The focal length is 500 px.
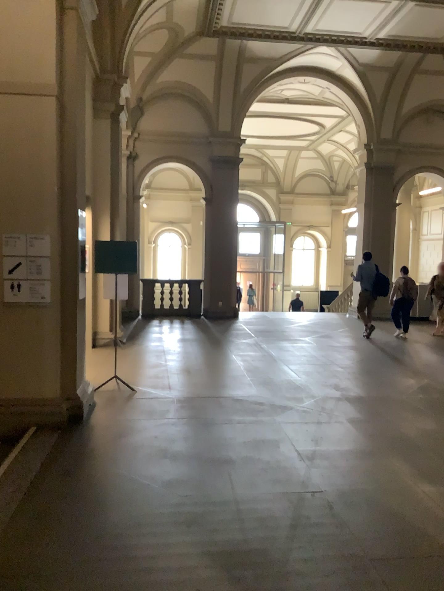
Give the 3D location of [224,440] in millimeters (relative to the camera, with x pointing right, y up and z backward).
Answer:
(29, -1346, -4379)

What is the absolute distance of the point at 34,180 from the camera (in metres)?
4.62

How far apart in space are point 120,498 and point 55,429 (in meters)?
1.53

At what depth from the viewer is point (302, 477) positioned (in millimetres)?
3697

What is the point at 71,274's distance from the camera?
4836mm

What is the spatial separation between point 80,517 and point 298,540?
4.38 ft

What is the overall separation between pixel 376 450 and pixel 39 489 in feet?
8.98

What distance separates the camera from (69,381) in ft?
16.1

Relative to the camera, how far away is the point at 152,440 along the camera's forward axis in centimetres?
434

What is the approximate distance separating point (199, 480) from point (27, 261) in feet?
8.47

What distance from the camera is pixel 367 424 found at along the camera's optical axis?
16.0 feet

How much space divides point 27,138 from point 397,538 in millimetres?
4390

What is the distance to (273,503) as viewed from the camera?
3.31m

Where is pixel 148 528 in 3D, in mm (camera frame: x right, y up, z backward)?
(-435, -1431, -2951)

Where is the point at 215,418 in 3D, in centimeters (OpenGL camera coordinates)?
(-6, -130, -499)

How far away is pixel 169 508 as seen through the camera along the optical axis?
320 centimetres

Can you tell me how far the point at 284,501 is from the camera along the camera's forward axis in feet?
11.0
